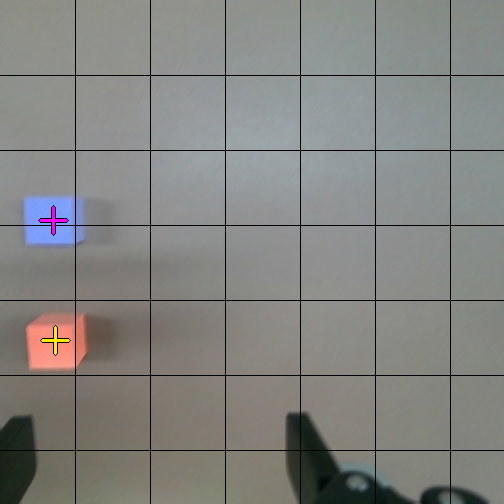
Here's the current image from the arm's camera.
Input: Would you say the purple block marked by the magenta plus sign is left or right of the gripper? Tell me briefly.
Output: Pretty sure it's left.
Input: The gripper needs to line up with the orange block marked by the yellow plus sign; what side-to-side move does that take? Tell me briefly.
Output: 16.2 cm left, roughly.
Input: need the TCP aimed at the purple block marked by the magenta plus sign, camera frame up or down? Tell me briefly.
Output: Needs to go up.
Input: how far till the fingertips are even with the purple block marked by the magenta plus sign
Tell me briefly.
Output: Approximately 38.2 cm.
